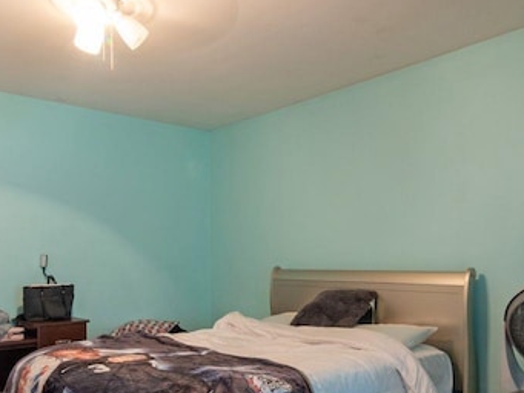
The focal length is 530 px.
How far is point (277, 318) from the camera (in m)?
3.686
